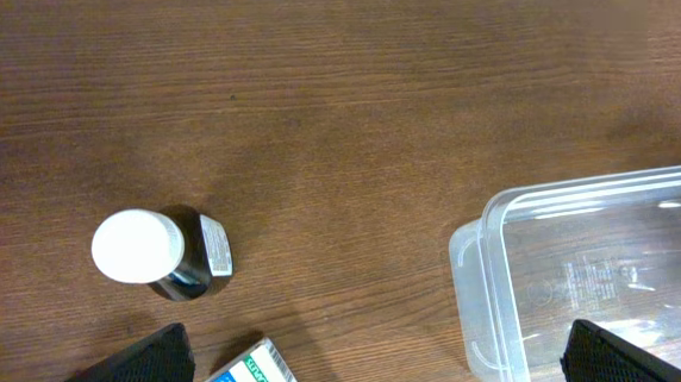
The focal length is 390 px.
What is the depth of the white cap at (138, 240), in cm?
16.2
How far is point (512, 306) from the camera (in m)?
0.185
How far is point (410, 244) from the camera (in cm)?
28.5
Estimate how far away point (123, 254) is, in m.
0.154
